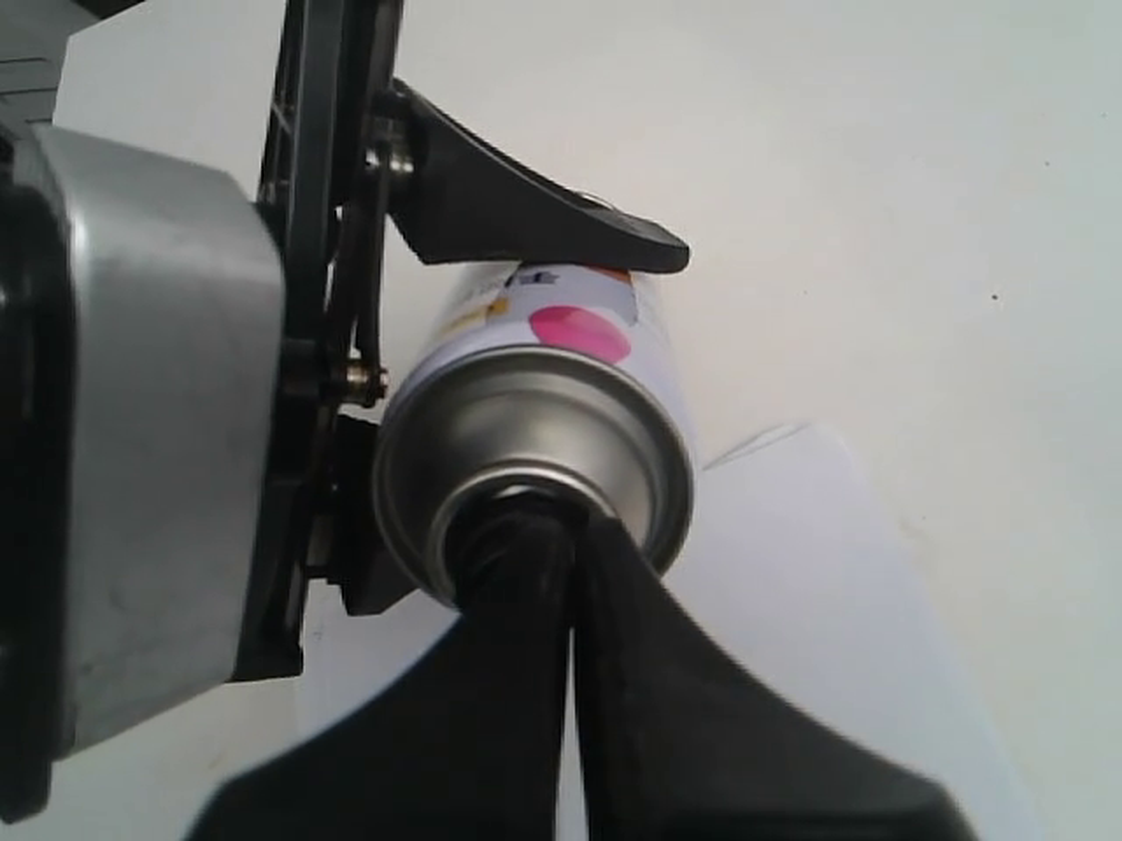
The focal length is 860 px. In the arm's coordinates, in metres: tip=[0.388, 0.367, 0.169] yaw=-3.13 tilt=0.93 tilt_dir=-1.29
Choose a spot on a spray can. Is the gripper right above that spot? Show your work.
Spray can: pixel (567, 368)
Where the gripper would land: (743, 779)
Error right in the image: about -0.001 m
Error up in the image: about 0.042 m
Image right, in the arm's axes = (cos(yaw), sin(yaw)) = (cos(-3.13), sin(-3.13)) = (-1.000, -0.012)
Image up, in the arm's axes = (-sin(yaw), cos(yaw)) = (0.012, -1.000)
Move = error right * image right + error up * image up = -0.001 * (-1.000, -0.012) + 0.042 * (0.012, -1.000) = (0.002, -0.042) m
New position = tip + move = (0.388, 0.367) + (0.002, -0.042) = (0.390, 0.325) m
Length of the move = sqrt(0.002^2 + (-0.042)^2) = 0.042 m
Lined up (within 0.02 m)? 0.042 >= 0.02, so no
